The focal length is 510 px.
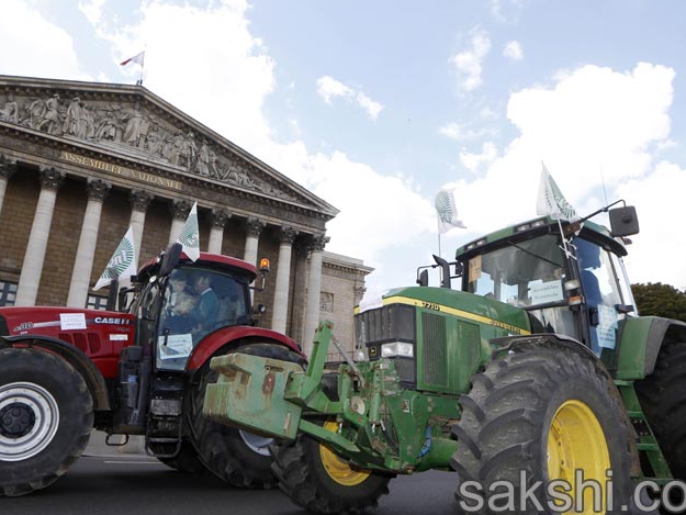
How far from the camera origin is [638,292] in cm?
4350

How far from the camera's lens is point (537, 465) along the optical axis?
9.53 feet

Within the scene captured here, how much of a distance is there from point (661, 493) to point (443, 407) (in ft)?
6.86

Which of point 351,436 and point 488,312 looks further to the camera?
point 488,312

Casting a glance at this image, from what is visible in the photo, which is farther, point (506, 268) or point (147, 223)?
point (147, 223)

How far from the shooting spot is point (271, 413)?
138 inches

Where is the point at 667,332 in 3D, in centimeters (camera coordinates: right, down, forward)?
(318, 74, 533)

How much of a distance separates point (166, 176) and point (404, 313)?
26441 millimetres

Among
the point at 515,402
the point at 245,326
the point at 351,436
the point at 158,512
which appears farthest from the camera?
the point at 245,326

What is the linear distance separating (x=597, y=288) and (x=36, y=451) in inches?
220

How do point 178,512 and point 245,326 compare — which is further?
point 245,326

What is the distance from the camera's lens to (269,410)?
138 inches

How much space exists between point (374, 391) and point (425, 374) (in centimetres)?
56

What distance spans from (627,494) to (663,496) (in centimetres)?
151

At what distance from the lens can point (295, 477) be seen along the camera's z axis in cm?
464

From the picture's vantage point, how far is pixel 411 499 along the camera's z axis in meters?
6.16

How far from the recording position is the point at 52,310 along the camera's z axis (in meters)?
5.69

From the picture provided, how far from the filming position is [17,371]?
466cm

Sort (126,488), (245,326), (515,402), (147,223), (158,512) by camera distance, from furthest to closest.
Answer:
1. (147,223)
2. (245,326)
3. (126,488)
4. (158,512)
5. (515,402)

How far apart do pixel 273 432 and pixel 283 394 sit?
26cm

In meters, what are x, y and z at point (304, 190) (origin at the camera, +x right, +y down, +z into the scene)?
(-2.53, -4.25, 32.61)

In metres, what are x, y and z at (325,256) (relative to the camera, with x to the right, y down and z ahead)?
(-1.40, -0.06, 38.02)

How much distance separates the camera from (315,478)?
467 cm
